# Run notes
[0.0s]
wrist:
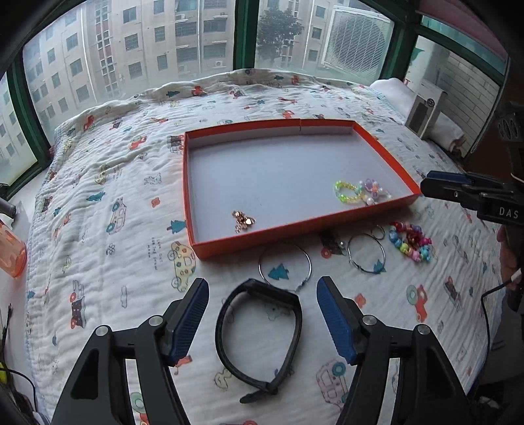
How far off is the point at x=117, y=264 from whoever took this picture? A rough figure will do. ~17 cm
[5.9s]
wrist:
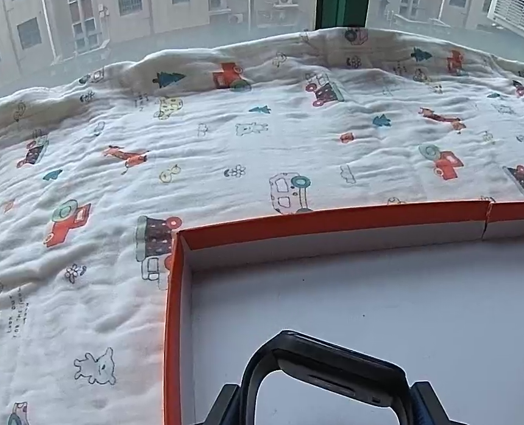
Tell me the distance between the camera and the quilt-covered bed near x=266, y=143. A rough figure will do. ~29 cm
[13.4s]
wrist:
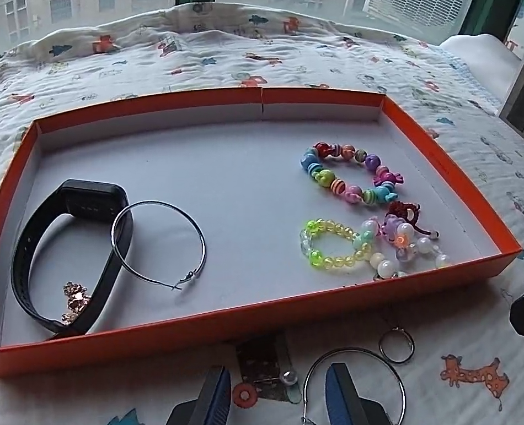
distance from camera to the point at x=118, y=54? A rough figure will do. ~38 cm
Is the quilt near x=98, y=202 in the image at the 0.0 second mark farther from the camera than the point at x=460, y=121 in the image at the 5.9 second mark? no
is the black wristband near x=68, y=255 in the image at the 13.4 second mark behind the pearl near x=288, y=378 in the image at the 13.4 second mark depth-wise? yes
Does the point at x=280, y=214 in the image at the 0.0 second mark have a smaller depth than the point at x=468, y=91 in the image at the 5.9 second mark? yes
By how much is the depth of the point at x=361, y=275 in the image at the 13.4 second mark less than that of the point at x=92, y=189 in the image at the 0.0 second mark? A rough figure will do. 5 cm
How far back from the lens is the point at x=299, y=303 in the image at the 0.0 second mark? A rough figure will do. ~15 cm
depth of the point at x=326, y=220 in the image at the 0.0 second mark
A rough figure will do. ~19 cm
